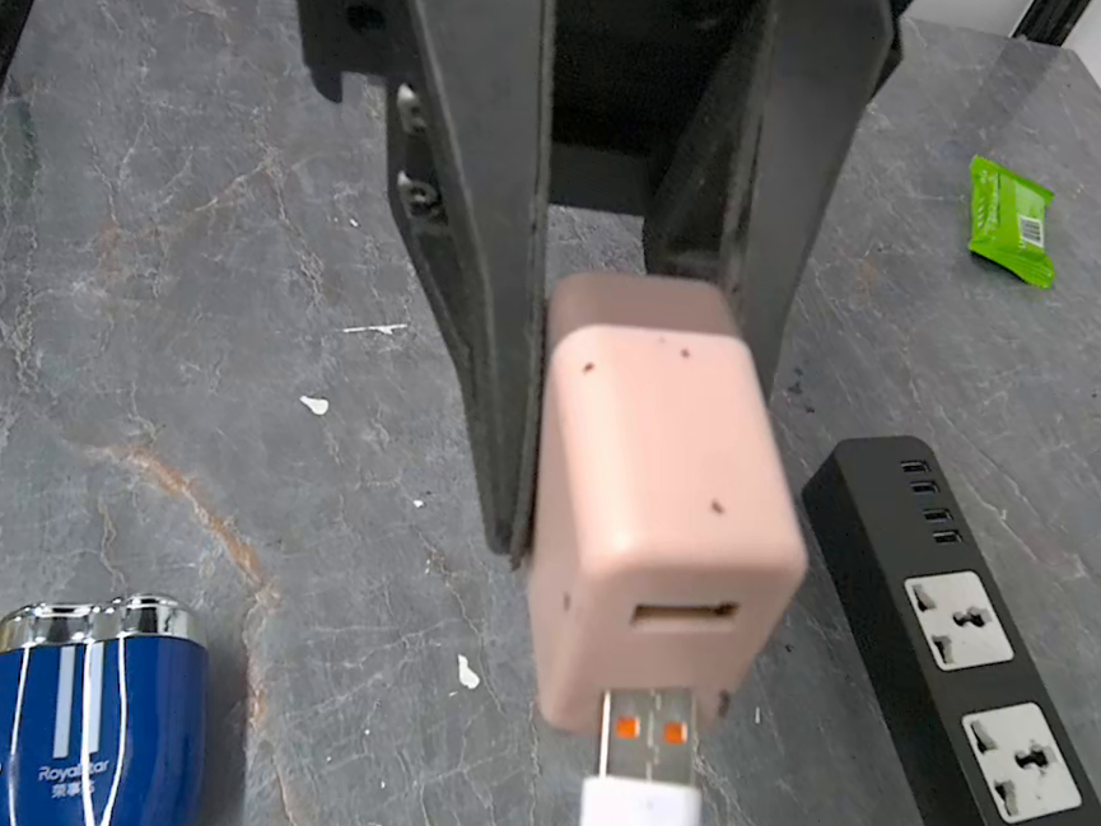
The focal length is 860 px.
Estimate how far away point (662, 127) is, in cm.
15.8
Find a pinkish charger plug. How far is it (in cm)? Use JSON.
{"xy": [665, 514], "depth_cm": 9.0}
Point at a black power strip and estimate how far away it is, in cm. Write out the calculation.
Position in the image: (1003, 794)
Endpoints: (873, 684), (1016, 628)
Size in the image = sqrt((1016 - 873)**2 + (684 - 628)**2) = 154 px
Actual size ~ 5.6 cm
Depth = focal length * actual size / size in the image = 860 * 5.6 / 154 = 31.3 cm
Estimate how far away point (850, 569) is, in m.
0.336
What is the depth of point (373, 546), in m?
0.304
